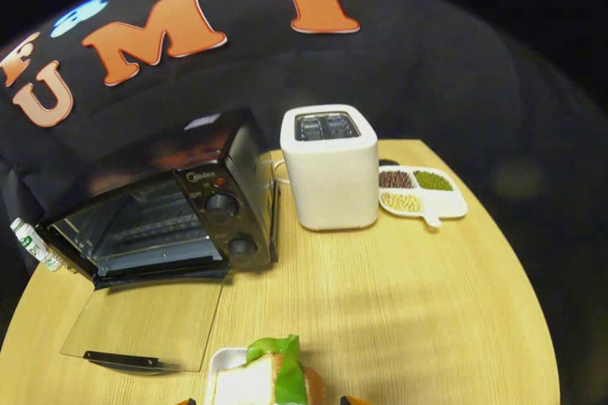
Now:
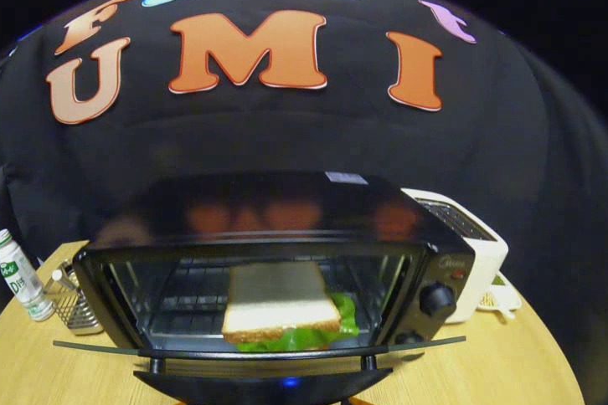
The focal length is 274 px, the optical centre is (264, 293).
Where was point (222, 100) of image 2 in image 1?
[149, 79]
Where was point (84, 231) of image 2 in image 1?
hidden
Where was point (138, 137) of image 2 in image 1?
[103, 121]
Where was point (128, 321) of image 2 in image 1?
[77, 256]
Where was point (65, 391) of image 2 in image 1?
[65, 309]
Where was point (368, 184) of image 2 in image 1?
[213, 122]
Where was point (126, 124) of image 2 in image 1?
[89, 115]
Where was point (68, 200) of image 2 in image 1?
[73, 177]
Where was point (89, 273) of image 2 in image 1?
[46, 234]
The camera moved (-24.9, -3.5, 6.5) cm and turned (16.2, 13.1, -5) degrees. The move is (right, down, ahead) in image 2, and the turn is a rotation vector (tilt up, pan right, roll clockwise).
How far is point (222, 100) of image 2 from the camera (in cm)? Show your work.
In image 1: (149, 79)
Lens distortion: too large to triangulate
Depth by eye: about 44.3 cm
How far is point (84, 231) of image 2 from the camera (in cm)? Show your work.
In image 1: hidden, so can't triangulate
Depth by eye: about 70.9 cm
